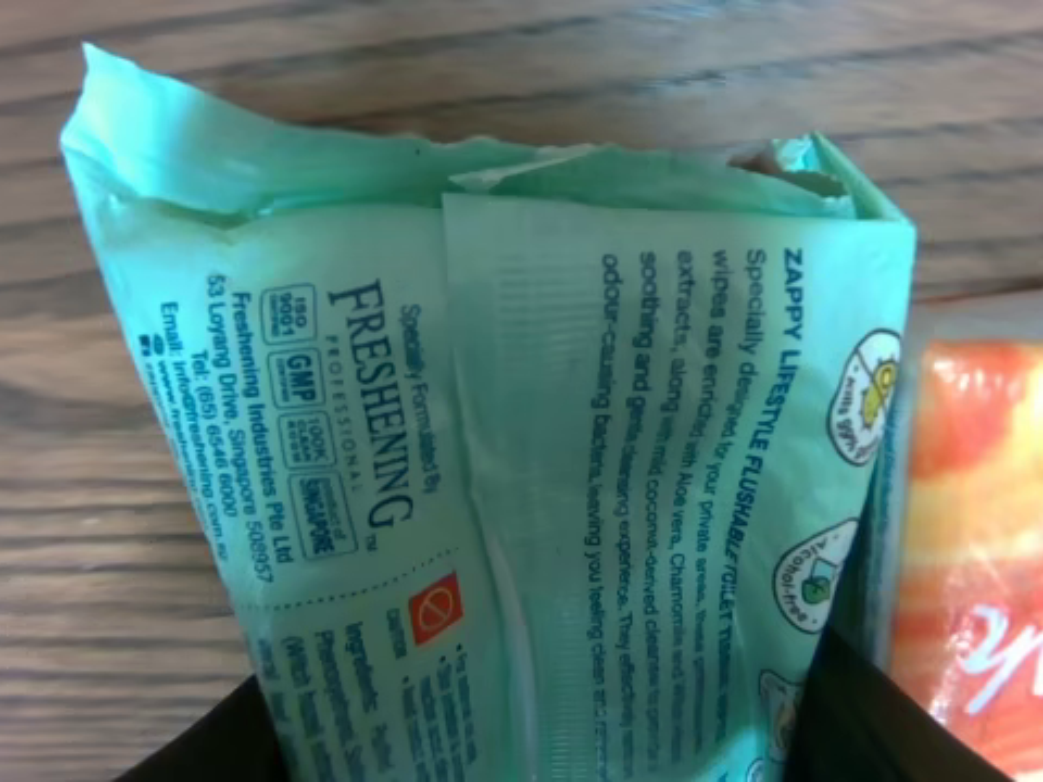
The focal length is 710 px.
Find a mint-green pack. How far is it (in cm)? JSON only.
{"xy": [516, 359], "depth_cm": 6.0}
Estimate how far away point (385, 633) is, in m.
0.065
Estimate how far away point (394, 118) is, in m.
0.083
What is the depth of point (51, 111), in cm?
8.3
